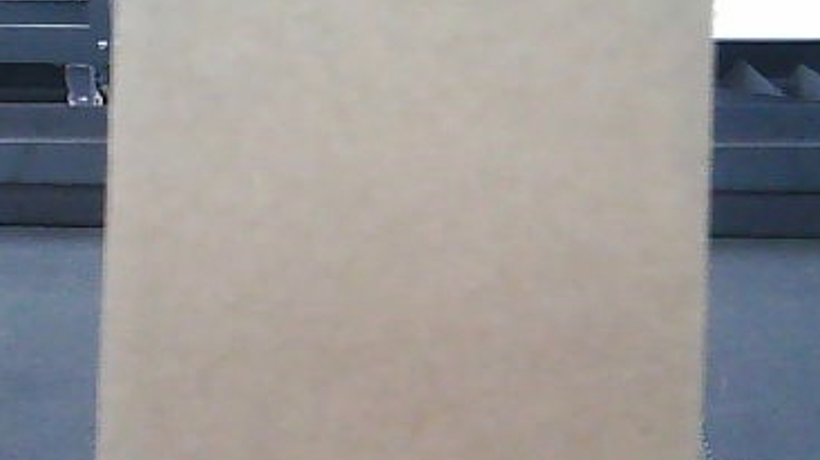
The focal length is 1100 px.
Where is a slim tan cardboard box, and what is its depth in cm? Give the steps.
Pixel: (403, 333)
Endpoints: (108, 266), (702, 289)
Size in the image = √((702 - 108)² + (289 - 266)²) = 594 px
True size ≈ 4.7 cm
Distance = focal length × true size / size in the image = 1100 × 4.7 / 594 = 8.7 cm
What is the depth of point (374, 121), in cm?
8.7
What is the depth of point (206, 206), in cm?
8.8
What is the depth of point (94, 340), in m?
0.787
